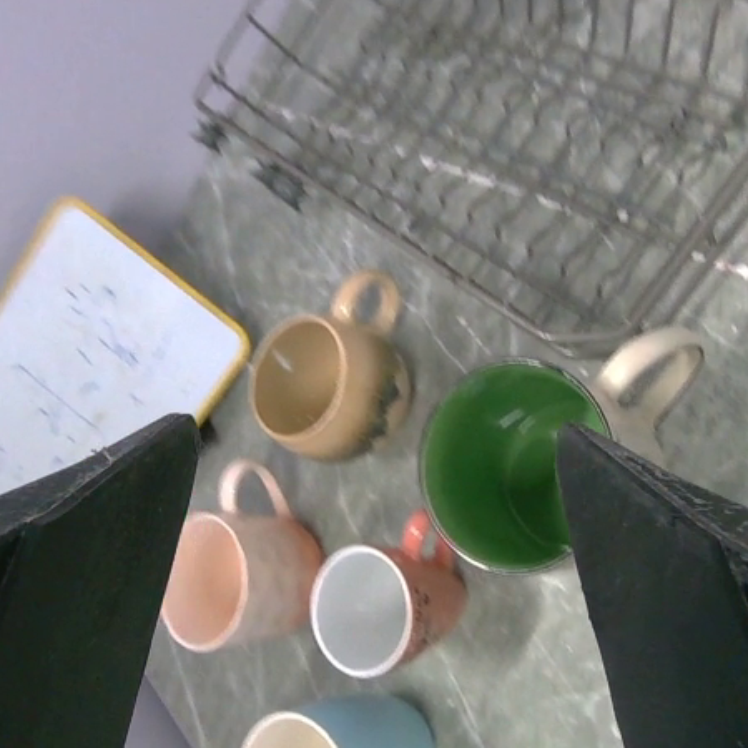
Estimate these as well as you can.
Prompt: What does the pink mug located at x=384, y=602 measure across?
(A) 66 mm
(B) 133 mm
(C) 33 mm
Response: A

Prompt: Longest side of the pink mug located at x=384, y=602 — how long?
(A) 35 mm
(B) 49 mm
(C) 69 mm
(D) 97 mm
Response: D

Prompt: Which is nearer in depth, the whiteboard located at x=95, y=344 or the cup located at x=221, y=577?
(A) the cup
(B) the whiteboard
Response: A

